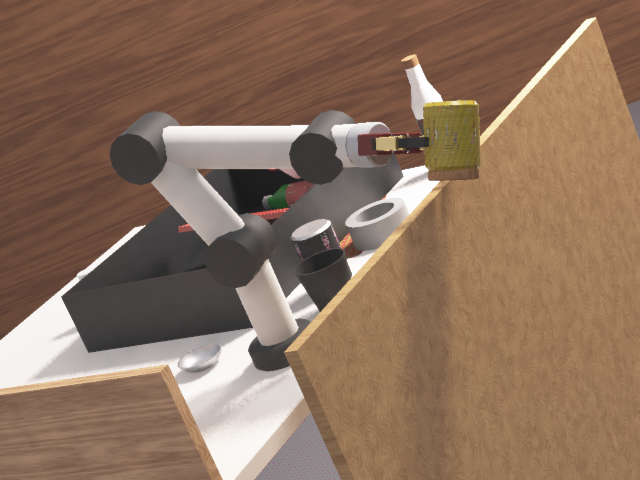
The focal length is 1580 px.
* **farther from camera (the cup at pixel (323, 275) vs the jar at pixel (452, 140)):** cup
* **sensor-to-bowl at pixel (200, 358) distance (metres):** 2.64
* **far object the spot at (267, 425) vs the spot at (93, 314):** spot at (93, 314)
